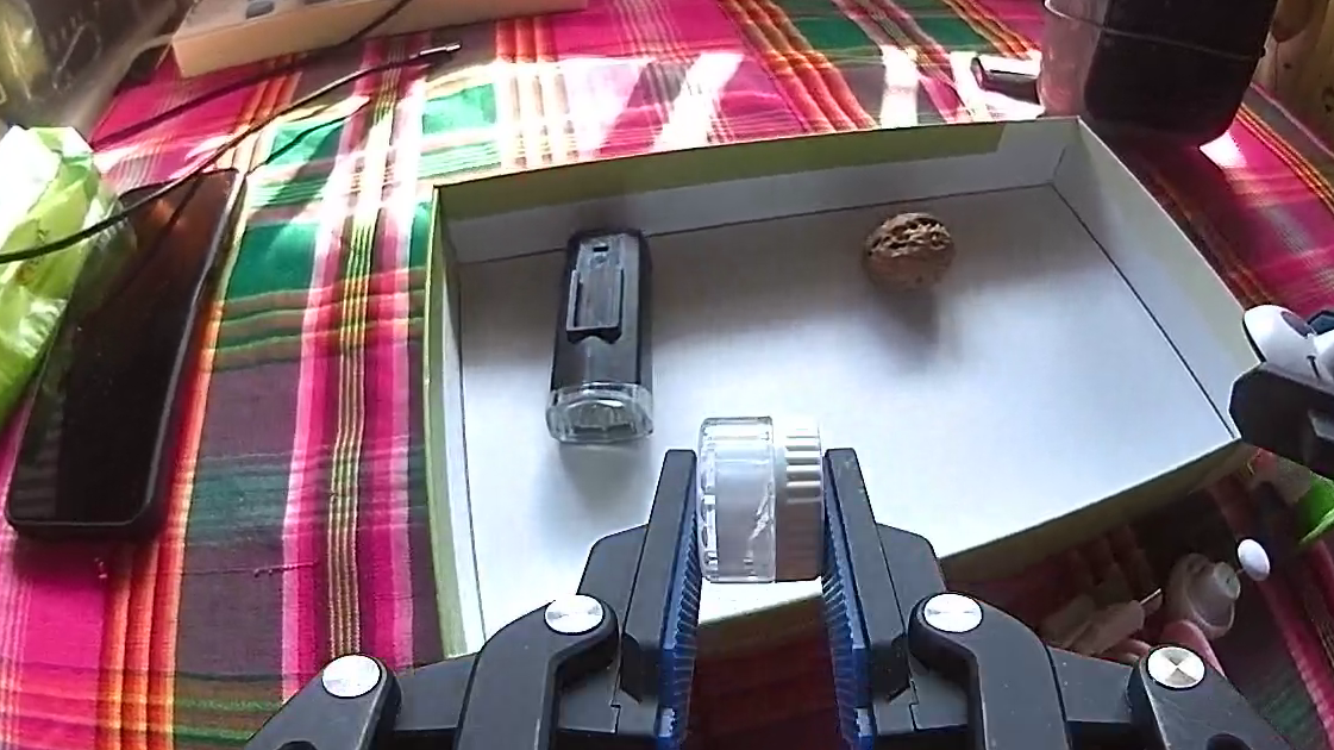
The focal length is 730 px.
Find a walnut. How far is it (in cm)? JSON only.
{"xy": [906, 251], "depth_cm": 22.5}
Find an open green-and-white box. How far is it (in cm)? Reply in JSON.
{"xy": [1138, 238], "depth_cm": 24.6}
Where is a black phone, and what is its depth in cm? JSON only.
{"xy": [126, 344], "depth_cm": 18.3}
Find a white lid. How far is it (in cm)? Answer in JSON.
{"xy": [800, 499], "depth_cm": 9.9}
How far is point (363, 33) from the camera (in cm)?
33.5
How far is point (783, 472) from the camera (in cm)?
10.1
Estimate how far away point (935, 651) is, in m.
0.07
